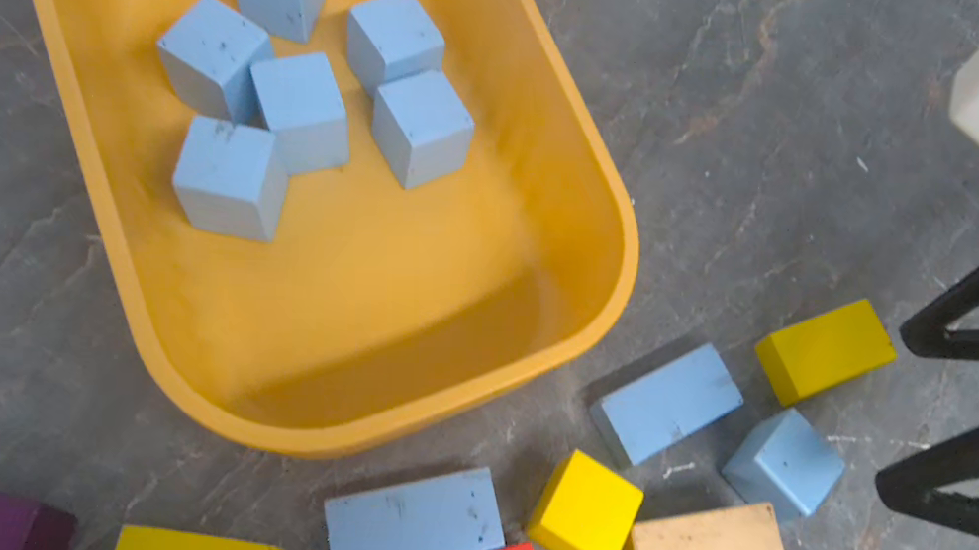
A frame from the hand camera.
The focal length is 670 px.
Give your best guess for how wide the blue block located at (687,394) is. Report lengths in cm. about 2.8 cm
Please compute the straight-line distance between the blue block located at (687,394) and the light-blue block located at (403,530). Report lengths in cm. about 12.6 cm
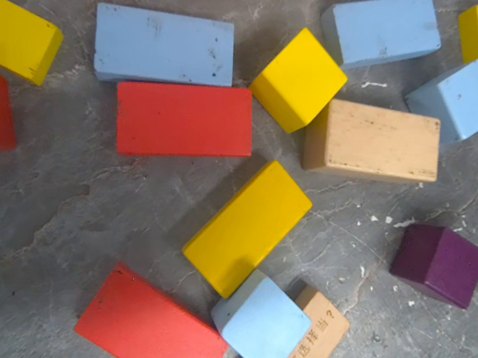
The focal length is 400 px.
Give your best guess for how wide the light-blue block located at (159,46) is. Report lengths in cm. about 2.9 cm
Please compute the straight-line distance between the blue block located at (458,98) and the light-blue block located at (159,46). Report lengths in cm. about 14.7 cm
